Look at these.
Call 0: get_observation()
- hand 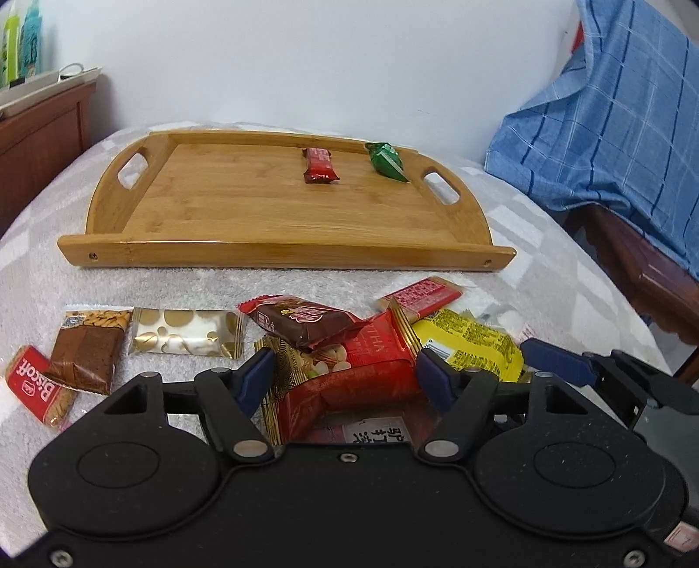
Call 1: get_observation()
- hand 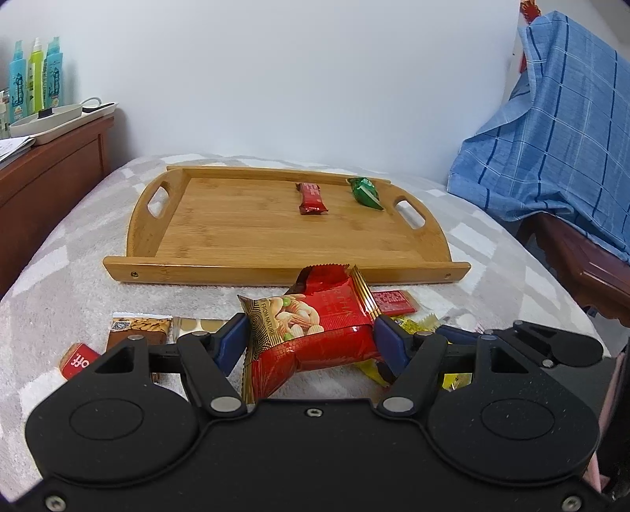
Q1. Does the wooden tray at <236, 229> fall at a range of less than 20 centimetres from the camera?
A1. No.

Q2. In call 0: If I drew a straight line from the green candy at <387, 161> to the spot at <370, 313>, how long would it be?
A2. 22 centimetres.

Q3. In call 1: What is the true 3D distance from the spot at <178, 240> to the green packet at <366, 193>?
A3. 26 centimetres.

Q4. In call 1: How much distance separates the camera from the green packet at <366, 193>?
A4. 41 centimetres.

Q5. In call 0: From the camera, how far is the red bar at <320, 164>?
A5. 33 centimetres.

